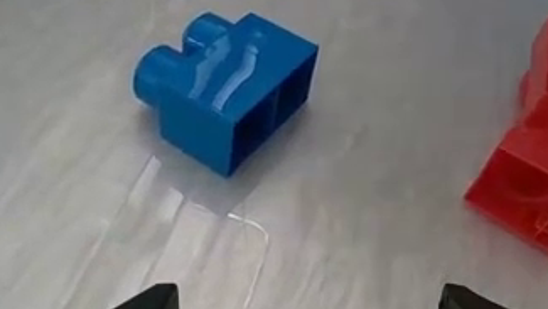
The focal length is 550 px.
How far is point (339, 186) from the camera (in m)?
0.227
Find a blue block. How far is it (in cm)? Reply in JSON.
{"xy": [226, 86], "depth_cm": 21.1}
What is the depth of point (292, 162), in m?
0.233
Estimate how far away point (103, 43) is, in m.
0.266
